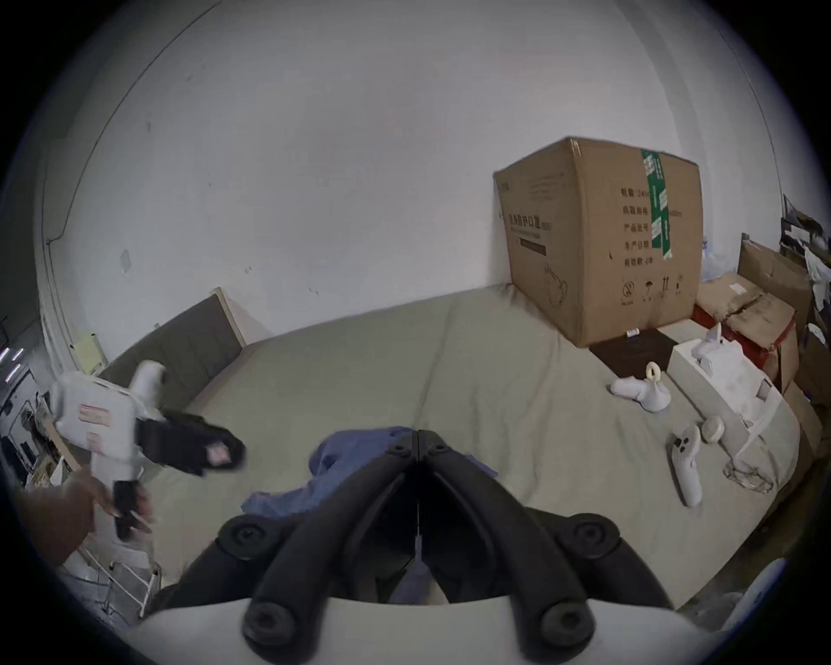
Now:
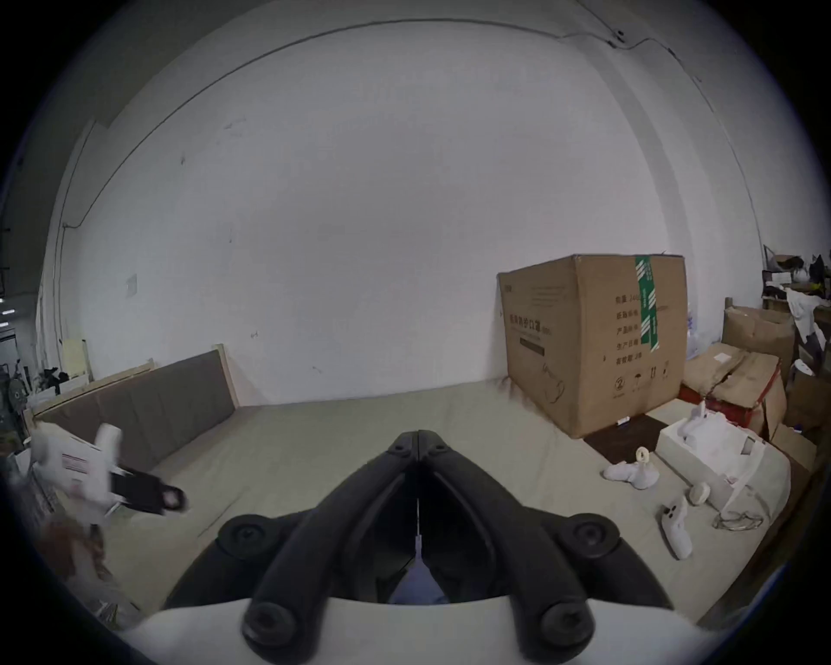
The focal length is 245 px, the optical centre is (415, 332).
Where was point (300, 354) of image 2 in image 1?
[295, 280]
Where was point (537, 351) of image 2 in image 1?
[538, 251]
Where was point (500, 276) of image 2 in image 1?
[496, 174]
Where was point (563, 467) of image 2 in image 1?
[566, 375]
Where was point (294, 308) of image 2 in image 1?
[282, 235]
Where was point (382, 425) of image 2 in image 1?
[379, 337]
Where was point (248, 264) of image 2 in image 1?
[231, 204]
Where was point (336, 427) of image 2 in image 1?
[335, 346]
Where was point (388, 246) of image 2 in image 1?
[370, 156]
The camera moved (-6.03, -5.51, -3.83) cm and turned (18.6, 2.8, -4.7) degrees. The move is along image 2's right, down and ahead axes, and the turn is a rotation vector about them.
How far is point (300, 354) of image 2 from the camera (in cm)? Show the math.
Same point in image 1: (295, 280)
Lens distortion: too large to triangulate
Depth ≈ 113.6 cm
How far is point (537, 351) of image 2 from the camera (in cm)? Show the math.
Same point in image 1: (538, 251)
Lens distortion: too large to triangulate
Depth ≈ 77.7 cm
